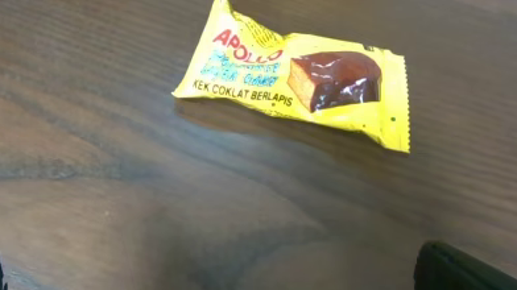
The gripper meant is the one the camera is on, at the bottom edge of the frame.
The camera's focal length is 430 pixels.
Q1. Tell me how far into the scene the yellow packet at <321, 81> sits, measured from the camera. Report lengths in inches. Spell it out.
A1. Eight inches.

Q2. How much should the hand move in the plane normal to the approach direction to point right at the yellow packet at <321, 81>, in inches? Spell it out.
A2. Right by two inches, up by zero inches.

